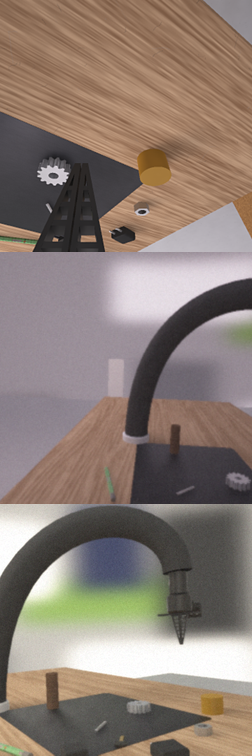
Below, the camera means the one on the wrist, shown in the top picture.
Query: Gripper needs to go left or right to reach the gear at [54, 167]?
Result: Left
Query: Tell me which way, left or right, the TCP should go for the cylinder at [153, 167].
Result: Right
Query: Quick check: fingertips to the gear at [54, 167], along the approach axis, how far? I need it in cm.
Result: Roughly 11.5 cm
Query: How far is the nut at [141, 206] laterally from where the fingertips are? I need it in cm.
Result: Right 8.3 cm
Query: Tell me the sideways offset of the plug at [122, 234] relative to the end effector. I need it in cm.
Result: Right 5.2 cm
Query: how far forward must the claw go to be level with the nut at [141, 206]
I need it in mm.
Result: Roughly 124 mm
